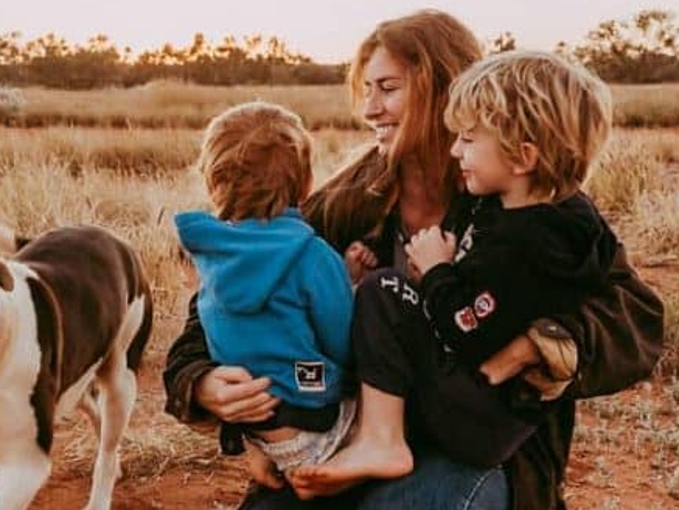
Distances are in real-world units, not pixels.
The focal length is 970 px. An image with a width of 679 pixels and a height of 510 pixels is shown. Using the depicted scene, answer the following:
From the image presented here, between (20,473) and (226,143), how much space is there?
110 cm

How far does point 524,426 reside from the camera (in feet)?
8.63

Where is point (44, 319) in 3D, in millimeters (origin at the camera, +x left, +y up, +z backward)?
(928, -200, -3043)

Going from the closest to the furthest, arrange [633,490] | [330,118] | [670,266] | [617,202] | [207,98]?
[633,490]
[670,266]
[617,202]
[330,118]
[207,98]

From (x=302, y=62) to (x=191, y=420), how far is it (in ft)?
144

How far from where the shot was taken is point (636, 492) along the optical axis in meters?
4.03

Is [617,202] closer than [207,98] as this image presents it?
Yes

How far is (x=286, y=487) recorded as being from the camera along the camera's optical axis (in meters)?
2.94

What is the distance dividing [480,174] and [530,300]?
0.36 meters

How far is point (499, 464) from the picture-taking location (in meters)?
2.68

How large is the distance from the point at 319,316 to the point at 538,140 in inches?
30.4

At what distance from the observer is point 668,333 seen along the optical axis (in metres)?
5.64

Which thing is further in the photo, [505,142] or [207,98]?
[207,98]

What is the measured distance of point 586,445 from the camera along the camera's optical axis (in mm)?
4488

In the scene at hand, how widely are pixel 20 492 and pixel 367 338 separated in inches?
41.8

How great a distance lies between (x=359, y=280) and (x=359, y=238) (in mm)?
260

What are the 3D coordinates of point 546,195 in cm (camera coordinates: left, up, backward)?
(-55, 16, -259)

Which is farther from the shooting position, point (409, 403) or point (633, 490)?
point (633, 490)

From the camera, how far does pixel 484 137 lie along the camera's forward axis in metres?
2.52

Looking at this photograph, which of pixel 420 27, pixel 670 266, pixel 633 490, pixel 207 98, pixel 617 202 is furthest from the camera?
pixel 207 98

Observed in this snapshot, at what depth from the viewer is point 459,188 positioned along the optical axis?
3059 millimetres

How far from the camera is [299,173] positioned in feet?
9.06

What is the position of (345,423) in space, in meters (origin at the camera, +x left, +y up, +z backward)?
(-0.02, -0.47, -2.75)
